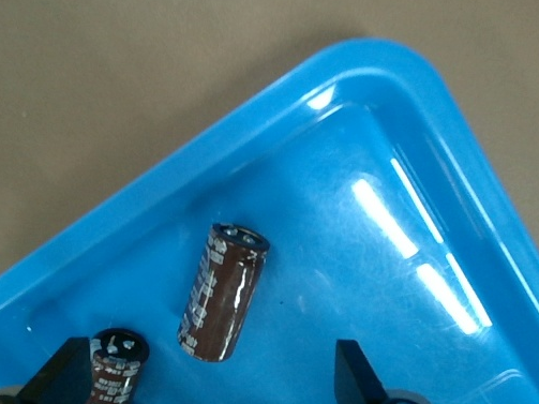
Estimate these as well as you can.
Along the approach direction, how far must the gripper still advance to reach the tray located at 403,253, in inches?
Approximately 1.9 inches
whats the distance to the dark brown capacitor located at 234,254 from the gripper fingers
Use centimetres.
Approximately 4.5 centimetres
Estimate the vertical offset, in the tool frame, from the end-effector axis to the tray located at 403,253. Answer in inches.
Up 1.3 inches
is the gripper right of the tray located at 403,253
Nope
